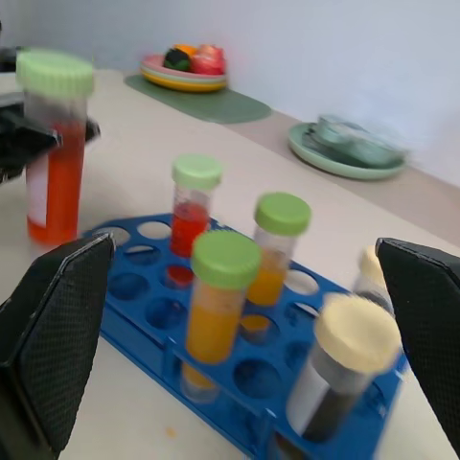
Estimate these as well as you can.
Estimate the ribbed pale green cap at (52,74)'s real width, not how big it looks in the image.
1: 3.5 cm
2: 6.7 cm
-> 1
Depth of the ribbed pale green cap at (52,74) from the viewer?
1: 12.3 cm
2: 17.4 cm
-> 2
